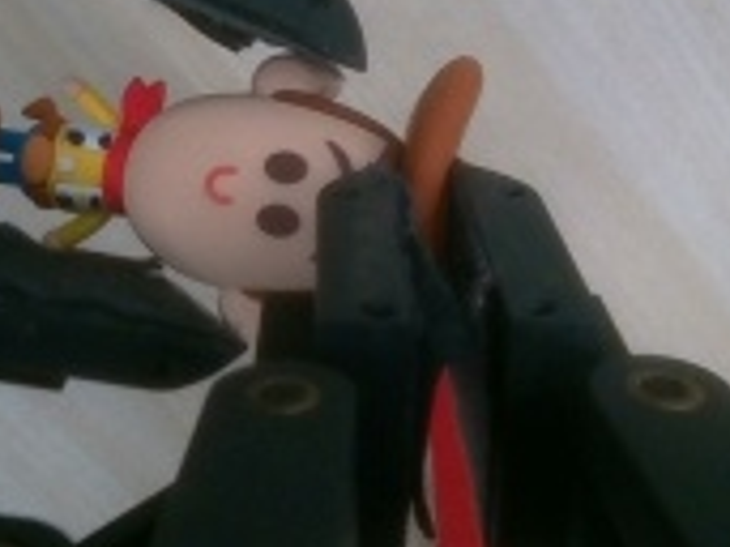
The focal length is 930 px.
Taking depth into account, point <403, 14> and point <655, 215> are 8 centimetres apart.
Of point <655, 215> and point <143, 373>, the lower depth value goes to point <143, 373>.
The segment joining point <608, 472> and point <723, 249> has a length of 18 centimetres.
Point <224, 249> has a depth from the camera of 10 centimetres.
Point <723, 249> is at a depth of 23 centimetres.
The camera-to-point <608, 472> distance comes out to 7 centimetres.
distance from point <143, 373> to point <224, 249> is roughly 3 centimetres
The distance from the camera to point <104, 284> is 11 centimetres.
